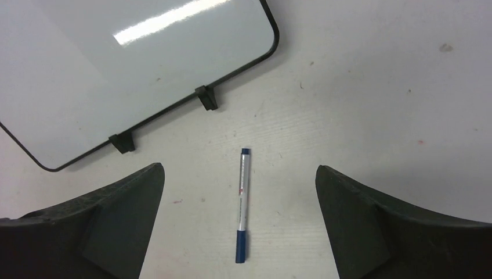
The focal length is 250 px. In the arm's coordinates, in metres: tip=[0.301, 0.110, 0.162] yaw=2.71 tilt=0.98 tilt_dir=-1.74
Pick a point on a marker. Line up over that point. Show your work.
Marker: pixel (245, 152)
Spot straight below the gripper: (289, 161)
Error right in the image ~ -0.054 m
Error up in the image ~ 0.012 m
Image right, in the arm's axes = (cos(yaw), sin(yaw)) = (cos(2.71), sin(2.71)) = (-0.908, 0.418)
Image up, in the arm's axes = (-sin(yaw), cos(yaw)) = (-0.418, -0.908)
Move = error right * image right + error up * image up = -0.054 * (-0.908, 0.418) + 0.012 * (-0.418, -0.908) = (0.044, -0.033) m
Target = tip + move = (0.301, 0.110) + (0.044, -0.033) = (0.345, 0.077) m
Length of the move = sqrt(0.044**2 + (-0.033)**2) = 0.055 m
Already lined up (within 0.02 m)? 0.055 >= 0.02, so no
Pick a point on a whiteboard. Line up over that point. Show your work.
Whiteboard: pixel (107, 59)
Spot straight below the gripper: (289, 161)
Error right in the image ~ -0.209 m
Error up in the image ~ 0.125 m
Image right, in the arm's axes = (cos(yaw), sin(yaw)) = (cos(2.71), sin(2.71)) = (-0.908, 0.418)
Image up, in the arm's axes = (-sin(yaw), cos(yaw)) = (-0.418, -0.908)
Move = error right * image right + error up * image up = -0.209 * (-0.908, 0.418) + 0.125 * (-0.418, -0.908) = (0.138, -0.201) m
Target = tip + move = (0.301, 0.110) + (0.138, -0.201) = (0.439, -0.091) m
Length of the move = sqrt(0.138**2 + (-0.201)**2) = 0.244 m
Already lined up (within 0.02 m)? 0.244 >= 0.02, so no
